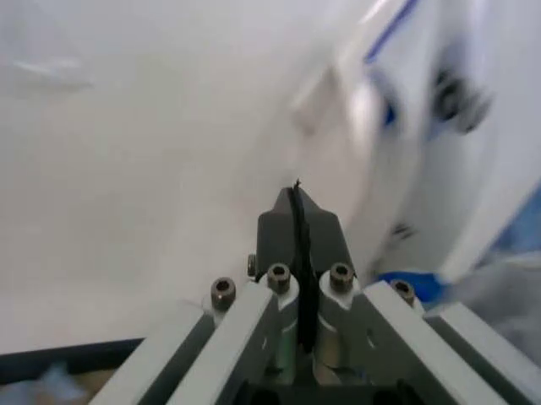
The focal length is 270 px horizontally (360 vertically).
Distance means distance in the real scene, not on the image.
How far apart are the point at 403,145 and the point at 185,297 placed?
354 millimetres

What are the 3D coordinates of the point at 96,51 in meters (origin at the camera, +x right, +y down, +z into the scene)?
(-0.156, -0.104, 0.246)

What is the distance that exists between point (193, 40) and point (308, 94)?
135 mm

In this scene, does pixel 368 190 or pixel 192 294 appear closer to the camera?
pixel 368 190

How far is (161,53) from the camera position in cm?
26.2

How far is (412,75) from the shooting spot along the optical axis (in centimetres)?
21.9

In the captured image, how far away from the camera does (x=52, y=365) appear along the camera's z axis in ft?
1.348

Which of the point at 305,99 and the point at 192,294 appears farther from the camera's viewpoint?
the point at 192,294

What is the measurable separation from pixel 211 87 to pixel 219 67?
0.018 metres

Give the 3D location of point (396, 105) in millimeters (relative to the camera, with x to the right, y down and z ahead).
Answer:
(110, -64, 234)

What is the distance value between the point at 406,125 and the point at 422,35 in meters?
0.056

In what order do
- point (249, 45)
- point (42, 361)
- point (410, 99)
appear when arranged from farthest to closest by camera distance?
point (42, 361), point (249, 45), point (410, 99)

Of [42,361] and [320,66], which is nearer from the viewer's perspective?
[320,66]

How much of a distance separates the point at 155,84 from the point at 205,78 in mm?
50

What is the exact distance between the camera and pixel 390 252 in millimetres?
397

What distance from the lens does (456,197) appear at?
34.4cm

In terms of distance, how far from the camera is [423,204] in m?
0.360

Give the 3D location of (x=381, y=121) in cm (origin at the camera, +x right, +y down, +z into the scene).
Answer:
(10.7, -5.9, 25.9)

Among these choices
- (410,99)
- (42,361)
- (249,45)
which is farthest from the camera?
(42,361)

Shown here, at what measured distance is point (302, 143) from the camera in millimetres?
354

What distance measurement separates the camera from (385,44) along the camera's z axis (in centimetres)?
23.8

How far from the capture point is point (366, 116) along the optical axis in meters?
0.264

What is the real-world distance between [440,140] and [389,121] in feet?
0.395
